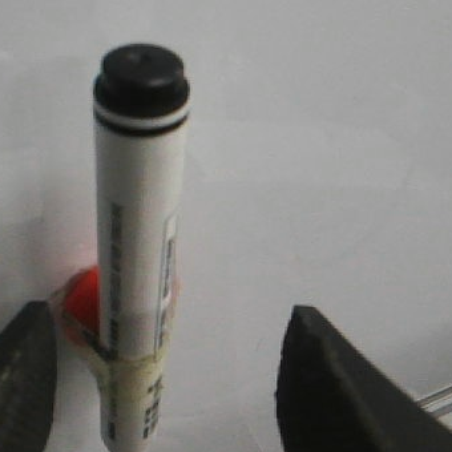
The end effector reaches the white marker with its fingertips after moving 0.6 cm to the left, 1.6 cm up and 0.5 cm forward.
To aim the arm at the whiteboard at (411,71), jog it 6.5 cm to the right and 3.3 cm up.
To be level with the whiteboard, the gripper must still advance 7.5 cm.
